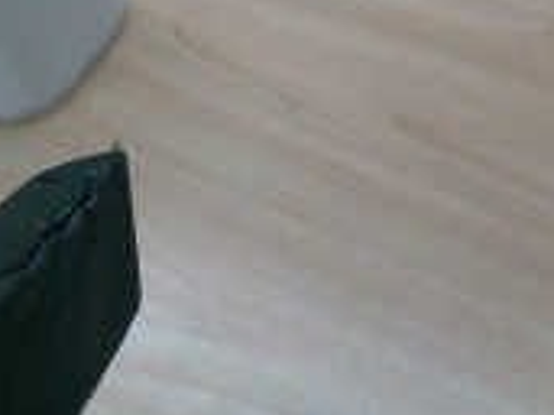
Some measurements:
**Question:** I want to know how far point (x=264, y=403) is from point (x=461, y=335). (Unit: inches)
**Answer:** 2.3

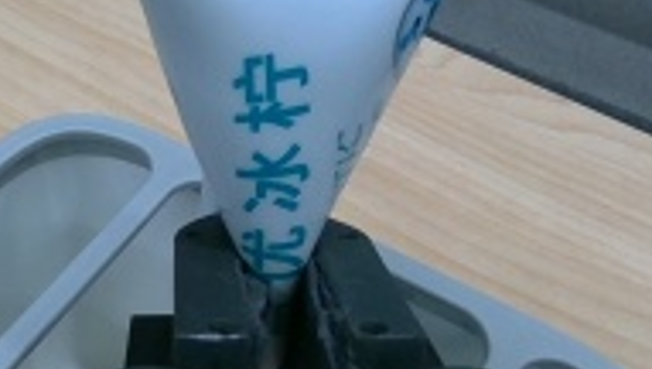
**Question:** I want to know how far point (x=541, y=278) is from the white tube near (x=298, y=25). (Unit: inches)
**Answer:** 9.9

